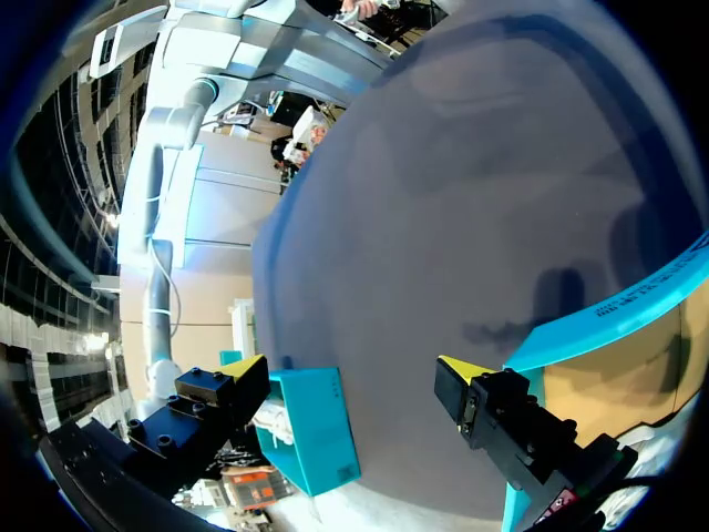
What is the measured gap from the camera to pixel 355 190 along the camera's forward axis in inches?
19.51

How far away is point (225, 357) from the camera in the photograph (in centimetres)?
152.8

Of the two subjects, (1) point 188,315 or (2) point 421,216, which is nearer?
(2) point 421,216

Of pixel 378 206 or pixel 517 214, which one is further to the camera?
pixel 378 206

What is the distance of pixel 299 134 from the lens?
2.22m

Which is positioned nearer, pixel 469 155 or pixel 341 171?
pixel 469 155

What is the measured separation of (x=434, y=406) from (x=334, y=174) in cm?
55.7

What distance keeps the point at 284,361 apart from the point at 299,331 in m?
0.19

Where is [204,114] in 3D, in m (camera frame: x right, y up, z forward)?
(-0.417, 0.442, 0.450)

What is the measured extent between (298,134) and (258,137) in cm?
88.1

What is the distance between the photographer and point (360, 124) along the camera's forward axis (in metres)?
0.49

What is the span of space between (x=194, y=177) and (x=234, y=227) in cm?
84.0

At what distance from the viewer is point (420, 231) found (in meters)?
0.35

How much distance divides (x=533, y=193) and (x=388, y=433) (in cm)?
46.0

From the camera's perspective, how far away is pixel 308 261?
2.105ft

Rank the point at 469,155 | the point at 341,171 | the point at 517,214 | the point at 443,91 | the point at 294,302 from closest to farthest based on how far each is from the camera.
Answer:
1. the point at 517,214
2. the point at 469,155
3. the point at 443,91
4. the point at 341,171
5. the point at 294,302

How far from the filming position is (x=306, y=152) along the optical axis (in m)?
2.50

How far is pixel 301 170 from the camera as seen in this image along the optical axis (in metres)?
0.73

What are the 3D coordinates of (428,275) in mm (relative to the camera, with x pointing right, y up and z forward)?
(114, -6, 340)

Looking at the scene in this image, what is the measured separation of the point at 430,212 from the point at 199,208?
8.331ft

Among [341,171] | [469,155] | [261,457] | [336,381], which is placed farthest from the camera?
[261,457]

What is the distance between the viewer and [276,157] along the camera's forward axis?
262.3 centimetres

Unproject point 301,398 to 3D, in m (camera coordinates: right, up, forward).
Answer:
(-0.103, -0.259, 0.421)
